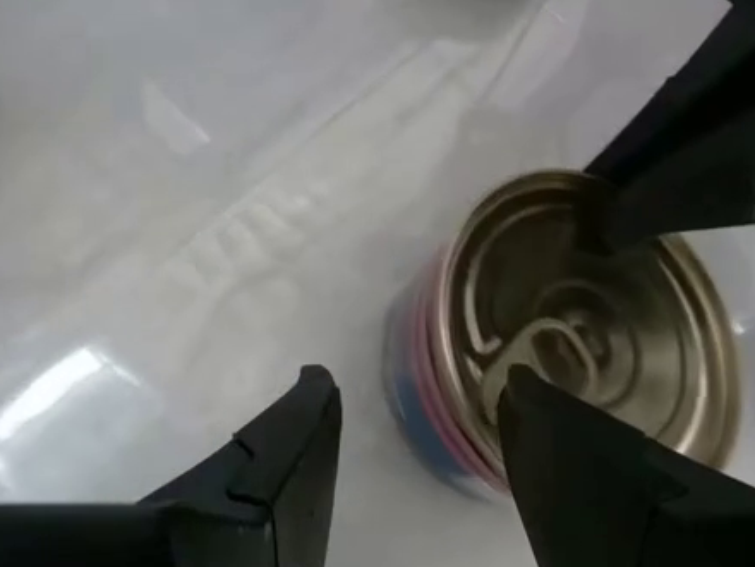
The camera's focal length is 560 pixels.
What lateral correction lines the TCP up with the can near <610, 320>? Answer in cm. 5.3 cm to the right
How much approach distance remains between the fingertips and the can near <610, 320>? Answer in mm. 37 mm
